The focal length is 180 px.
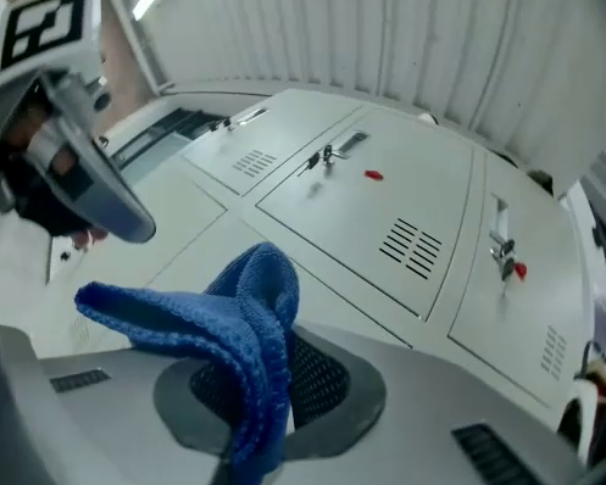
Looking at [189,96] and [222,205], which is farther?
[189,96]

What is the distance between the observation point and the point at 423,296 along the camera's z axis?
0.187 m

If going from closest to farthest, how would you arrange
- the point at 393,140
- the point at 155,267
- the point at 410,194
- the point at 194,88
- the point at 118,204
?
the point at 118,204
the point at 155,267
the point at 410,194
the point at 393,140
the point at 194,88

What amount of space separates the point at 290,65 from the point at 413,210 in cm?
207.1

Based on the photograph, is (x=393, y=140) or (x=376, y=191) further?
(x=393, y=140)

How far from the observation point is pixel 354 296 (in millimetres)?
193

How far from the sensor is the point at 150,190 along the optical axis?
0.303 metres

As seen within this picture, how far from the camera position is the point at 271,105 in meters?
0.450

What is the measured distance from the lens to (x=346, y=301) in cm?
19.2

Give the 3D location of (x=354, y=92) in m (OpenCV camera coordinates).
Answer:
(0.480, -1.262, 1.280)

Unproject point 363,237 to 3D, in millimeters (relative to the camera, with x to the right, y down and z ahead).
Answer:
(76, -6, 227)

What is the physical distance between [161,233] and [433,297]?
38.6 centimetres

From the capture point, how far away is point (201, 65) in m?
1.797

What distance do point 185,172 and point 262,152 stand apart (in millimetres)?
170

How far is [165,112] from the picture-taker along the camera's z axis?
2482 mm

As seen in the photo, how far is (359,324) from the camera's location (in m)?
0.179

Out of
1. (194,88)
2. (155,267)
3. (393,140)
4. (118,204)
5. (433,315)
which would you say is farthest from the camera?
(194,88)

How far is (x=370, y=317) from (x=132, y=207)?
0.227 metres

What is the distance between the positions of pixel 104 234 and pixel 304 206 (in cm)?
23.1

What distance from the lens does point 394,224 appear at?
23.3cm

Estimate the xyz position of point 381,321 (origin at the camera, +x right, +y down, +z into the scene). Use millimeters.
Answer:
(80, 80, 179)

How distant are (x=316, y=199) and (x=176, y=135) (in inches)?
129.67

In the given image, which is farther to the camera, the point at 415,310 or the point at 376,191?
the point at 376,191
